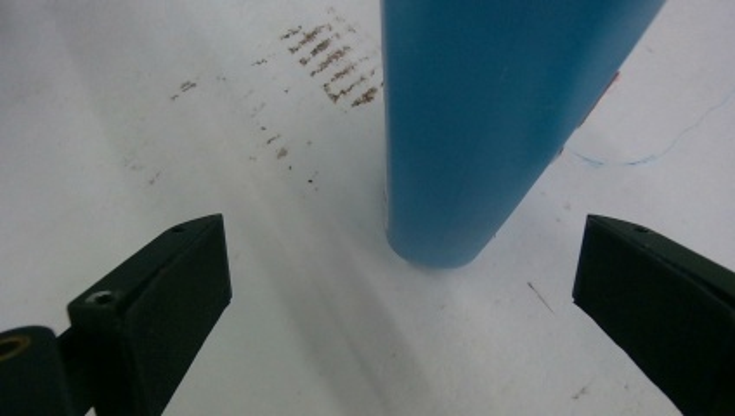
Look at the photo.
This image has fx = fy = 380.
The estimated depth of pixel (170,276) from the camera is 7 cm.
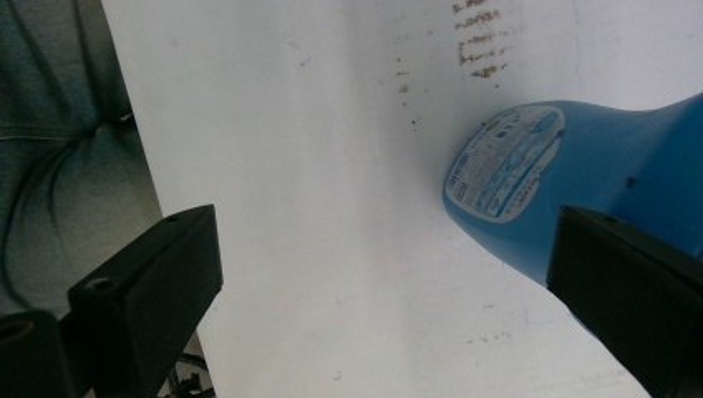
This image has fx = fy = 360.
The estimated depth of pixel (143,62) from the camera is 24 cm.
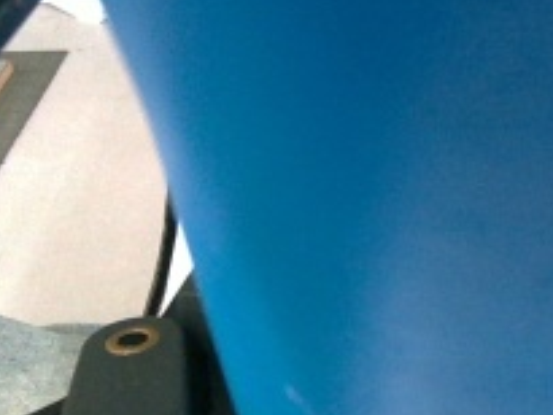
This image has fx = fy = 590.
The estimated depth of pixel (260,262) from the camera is 6 cm.
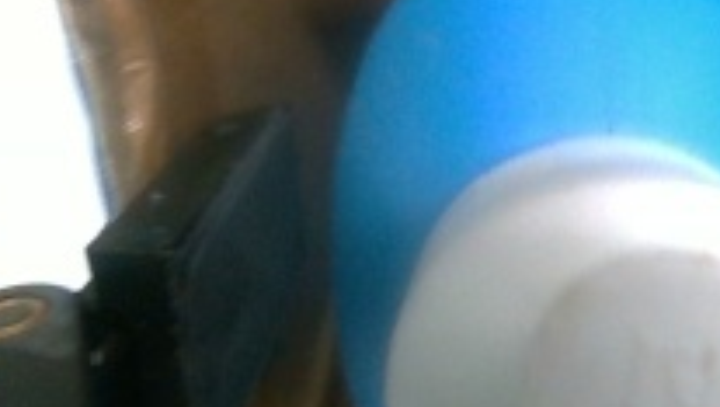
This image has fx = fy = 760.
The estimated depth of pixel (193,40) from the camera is 9 cm.
